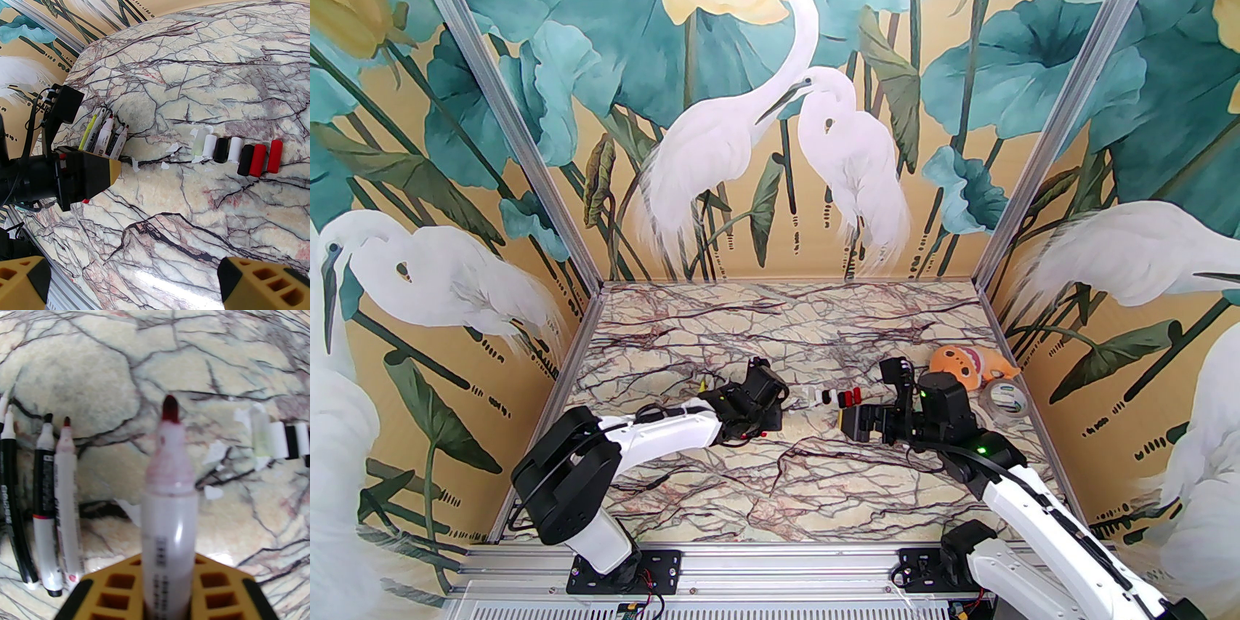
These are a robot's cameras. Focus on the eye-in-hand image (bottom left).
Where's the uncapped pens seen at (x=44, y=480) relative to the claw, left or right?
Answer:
Left!
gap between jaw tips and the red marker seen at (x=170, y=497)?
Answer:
Around 0.058m, I'd say.
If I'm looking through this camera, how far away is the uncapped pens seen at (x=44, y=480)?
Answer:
I'd say 0.107m.
